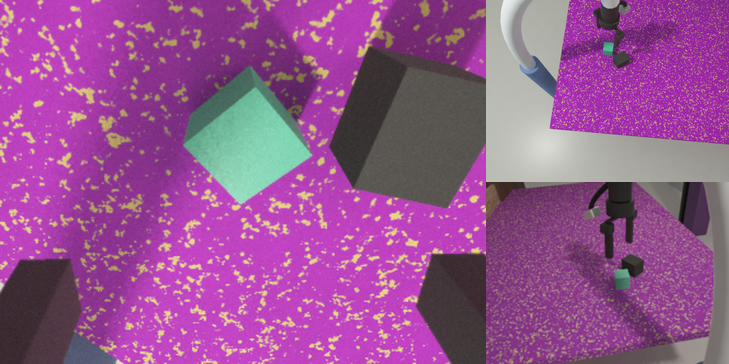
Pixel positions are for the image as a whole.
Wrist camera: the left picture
What's the depth to the block at column 415, row 126? Use mm. No need to be exact. Just the number.

173

Does the spot at column 351, row 51 fall at a range of less than 320 millimetres from the camera? Reply YES or NO.

YES.

Work out how far the spot at column 446, row 59 is from the camera's viewpoint. Use mm. No need to be exact. Just the number.

207

Depth estimate for the spot at column 289, row 61, please. Use mm. No need to be exact. Just the number.

203

Check whether the distance from the camera to the spot at column 157, row 109 exceeds 98 millimetres. Reply YES or NO.

YES.

How far is the cube at column 246, row 137 located from the spot at column 47, row 29? Use mm. No need to be exact. Just the number.

118

At what distance from the camera does the cube at column 246, row 137 appear? Use mm. No need to be exact. Just the number.

177

